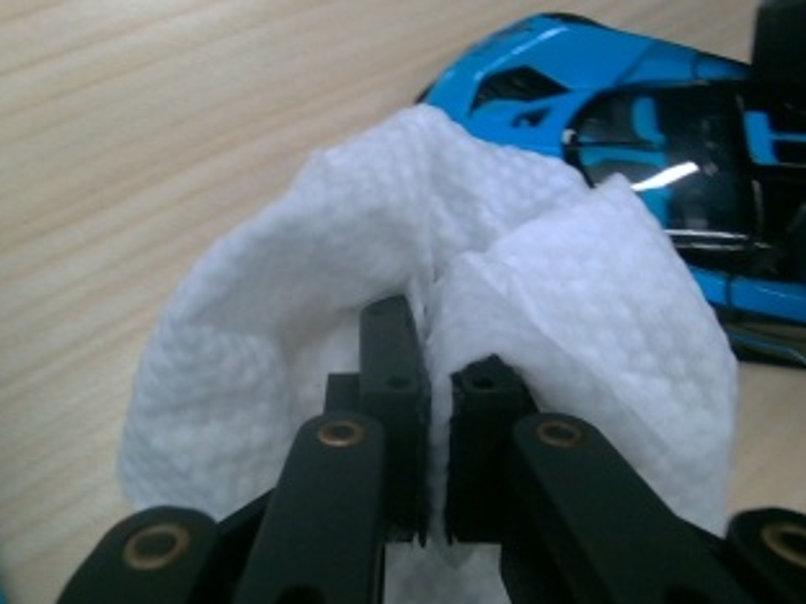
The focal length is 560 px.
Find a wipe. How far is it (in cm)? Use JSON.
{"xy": [450, 220], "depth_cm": 8.4}
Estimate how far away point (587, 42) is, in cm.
11.4
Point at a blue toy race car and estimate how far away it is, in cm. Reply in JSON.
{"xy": [760, 161], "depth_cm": 10.0}
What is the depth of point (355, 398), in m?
0.072
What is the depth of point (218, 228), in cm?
11.5
